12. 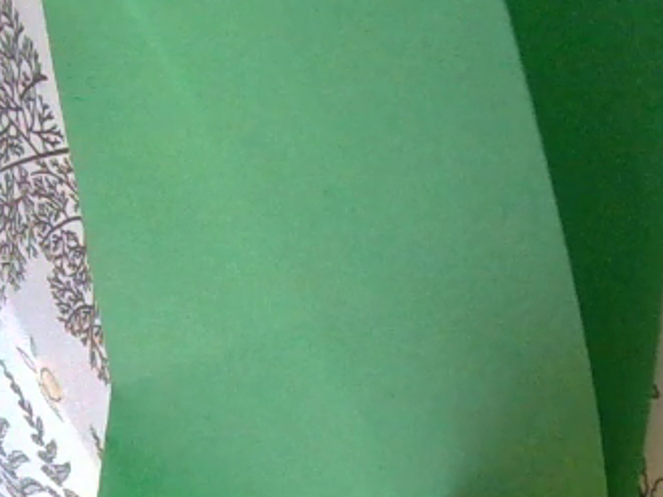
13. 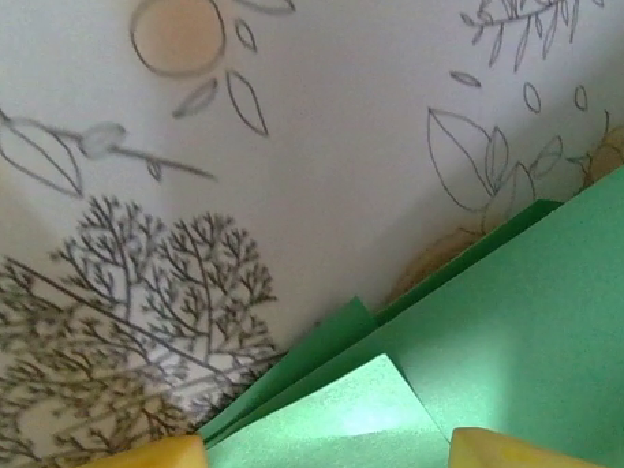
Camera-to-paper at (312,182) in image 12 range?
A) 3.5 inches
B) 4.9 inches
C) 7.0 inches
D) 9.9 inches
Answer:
A
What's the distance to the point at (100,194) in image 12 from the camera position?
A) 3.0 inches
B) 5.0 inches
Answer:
B
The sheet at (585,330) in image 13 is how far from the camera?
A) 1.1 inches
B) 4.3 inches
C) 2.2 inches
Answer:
B
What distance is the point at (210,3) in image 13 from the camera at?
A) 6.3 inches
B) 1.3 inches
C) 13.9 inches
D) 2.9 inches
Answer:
D
